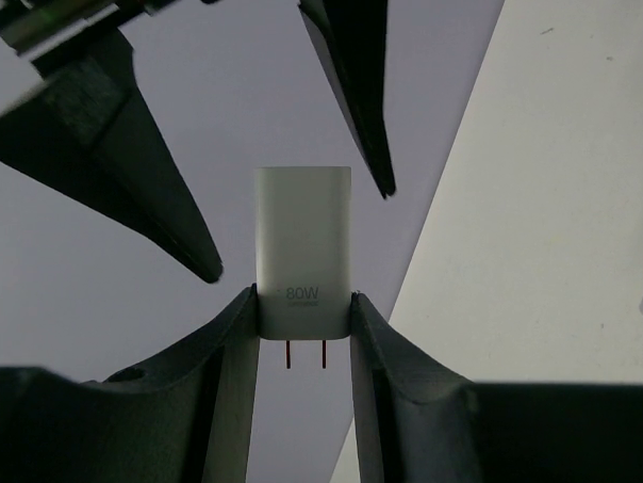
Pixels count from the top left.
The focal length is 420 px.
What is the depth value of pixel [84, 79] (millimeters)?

126 mm.

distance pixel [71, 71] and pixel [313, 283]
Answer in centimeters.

9.5 cm.

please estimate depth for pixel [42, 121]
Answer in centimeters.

10.9 cm.

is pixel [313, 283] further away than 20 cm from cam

No.

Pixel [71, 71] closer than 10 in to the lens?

Yes.

